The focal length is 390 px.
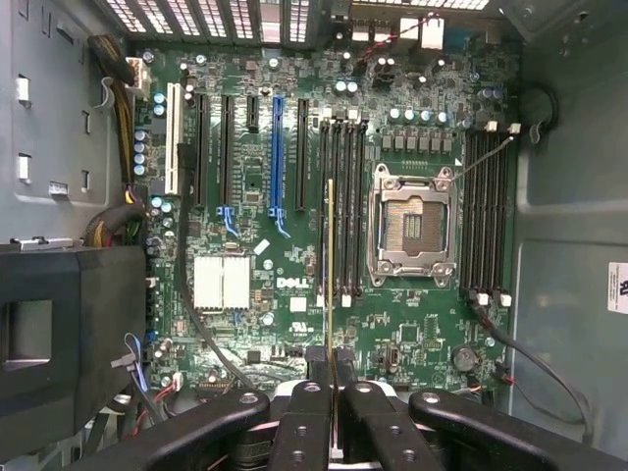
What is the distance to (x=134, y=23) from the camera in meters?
0.281

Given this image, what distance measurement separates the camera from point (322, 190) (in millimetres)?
321

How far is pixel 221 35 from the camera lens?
298 millimetres

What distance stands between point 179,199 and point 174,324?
0.338ft

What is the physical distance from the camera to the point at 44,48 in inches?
8.08

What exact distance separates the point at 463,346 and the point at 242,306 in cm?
19.3

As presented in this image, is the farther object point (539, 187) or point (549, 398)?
point (539, 187)

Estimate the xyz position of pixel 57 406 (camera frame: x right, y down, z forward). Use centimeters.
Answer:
(-13.1, 8.5, 19.5)

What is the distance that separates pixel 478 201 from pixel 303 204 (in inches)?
5.90

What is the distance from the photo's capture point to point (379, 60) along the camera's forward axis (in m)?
0.310

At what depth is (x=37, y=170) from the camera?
0.665ft

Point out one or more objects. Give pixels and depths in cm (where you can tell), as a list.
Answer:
- empty CPU socket (412, 221): 32.7 cm
- ram (330, 266)
- motherboard (412, 334): 33.4 cm

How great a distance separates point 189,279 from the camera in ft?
1.040

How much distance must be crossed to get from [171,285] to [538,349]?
0.300m

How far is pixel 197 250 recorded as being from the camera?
31.8 centimetres

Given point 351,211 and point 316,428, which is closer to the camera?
point 316,428

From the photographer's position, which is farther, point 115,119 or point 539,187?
point 539,187

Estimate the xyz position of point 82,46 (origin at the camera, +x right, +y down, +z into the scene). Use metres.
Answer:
(-0.147, -0.124, 0.244)
